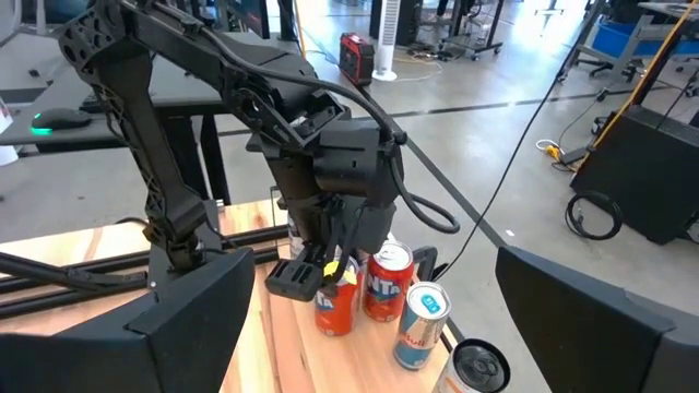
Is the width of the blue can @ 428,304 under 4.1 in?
yes

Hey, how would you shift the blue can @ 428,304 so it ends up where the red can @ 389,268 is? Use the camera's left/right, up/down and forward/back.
2 in to the left, 1 in up, 2 in forward

